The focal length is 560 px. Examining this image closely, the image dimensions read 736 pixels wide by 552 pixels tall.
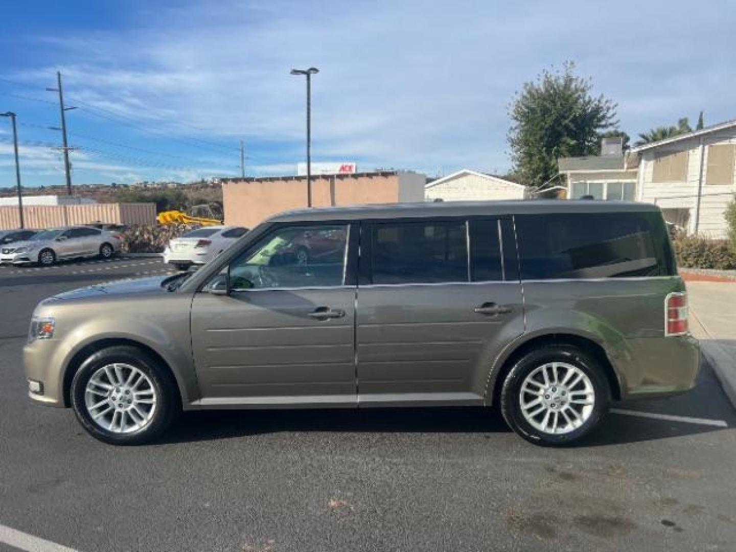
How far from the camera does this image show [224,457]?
402 centimetres

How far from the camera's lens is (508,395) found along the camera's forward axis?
4098 mm

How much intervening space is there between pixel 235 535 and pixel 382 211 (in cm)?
242

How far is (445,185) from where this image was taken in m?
46.3

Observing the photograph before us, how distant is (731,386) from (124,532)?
533cm

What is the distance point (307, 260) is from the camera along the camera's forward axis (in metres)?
4.30

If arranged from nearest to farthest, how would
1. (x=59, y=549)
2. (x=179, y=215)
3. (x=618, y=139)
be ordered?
(x=59, y=549), (x=618, y=139), (x=179, y=215)

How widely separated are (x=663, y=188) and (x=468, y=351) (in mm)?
19691

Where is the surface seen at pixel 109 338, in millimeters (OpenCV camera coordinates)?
(-1919, 461, 4145)

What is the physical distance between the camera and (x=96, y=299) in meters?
4.23

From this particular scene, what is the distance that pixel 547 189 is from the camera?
1297 inches

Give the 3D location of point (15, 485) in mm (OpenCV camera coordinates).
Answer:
(-2311, 1376, 3658)

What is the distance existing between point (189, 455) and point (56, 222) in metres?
36.4

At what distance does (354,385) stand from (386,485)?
787mm

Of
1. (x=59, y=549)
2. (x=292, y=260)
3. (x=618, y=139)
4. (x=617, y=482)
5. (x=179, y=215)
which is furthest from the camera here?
(x=179, y=215)

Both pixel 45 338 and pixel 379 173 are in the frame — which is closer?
pixel 45 338

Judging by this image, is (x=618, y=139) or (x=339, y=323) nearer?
(x=339, y=323)

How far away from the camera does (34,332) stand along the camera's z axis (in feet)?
14.1

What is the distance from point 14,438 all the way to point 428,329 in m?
3.39

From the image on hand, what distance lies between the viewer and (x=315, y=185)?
1329 inches

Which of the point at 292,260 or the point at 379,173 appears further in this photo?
the point at 379,173

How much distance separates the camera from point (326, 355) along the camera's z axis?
4066 millimetres

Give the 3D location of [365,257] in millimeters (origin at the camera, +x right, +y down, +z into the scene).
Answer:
(-21, -139, 4156)
